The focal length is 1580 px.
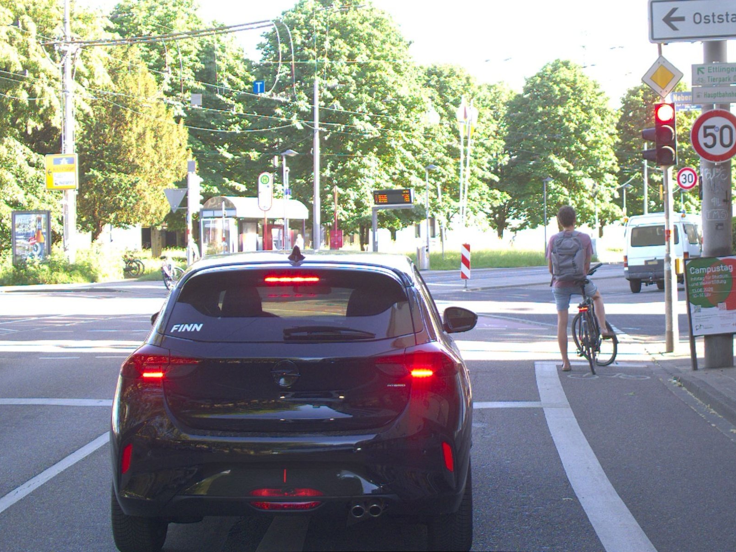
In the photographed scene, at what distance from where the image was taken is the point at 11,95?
58750 mm

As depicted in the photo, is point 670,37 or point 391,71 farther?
point 391,71

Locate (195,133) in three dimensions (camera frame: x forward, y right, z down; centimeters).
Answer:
(6467, -707, -580)

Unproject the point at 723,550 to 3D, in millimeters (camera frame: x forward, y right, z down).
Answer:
(7845, 1776, 1361)

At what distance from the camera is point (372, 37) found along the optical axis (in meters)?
74.9

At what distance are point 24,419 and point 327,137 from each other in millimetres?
61549

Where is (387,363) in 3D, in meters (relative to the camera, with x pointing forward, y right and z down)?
(6.98, 0.08, 0.38)

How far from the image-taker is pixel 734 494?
9362 millimetres

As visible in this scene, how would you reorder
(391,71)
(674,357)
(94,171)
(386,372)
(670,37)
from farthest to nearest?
1. (391,71)
2. (94,171)
3. (674,357)
4. (670,37)
5. (386,372)

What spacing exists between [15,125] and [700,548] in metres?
54.3

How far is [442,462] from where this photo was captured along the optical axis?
701 cm

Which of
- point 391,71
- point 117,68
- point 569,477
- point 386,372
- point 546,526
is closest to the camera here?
point 386,372

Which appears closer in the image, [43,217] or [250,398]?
[250,398]

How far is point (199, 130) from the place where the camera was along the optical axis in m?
64.8

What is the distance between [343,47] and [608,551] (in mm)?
67491

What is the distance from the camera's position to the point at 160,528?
730 centimetres

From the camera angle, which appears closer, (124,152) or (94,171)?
(94,171)

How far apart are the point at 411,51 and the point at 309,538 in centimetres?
6936

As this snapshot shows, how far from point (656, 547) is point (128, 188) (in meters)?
57.0

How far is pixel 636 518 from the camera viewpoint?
8661 millimetres

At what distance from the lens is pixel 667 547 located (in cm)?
783

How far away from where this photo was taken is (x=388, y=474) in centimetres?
692

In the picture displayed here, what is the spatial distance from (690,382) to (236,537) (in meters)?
10.0
